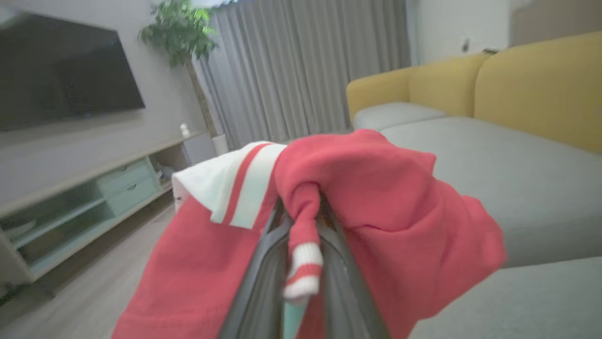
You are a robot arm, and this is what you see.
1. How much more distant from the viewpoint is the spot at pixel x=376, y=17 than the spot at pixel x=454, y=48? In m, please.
approx. 0.96 metres
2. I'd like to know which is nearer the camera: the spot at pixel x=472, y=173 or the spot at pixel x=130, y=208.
the spot at pixel x=472, y=173
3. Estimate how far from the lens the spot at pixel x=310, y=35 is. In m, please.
approx. 3.08 metres
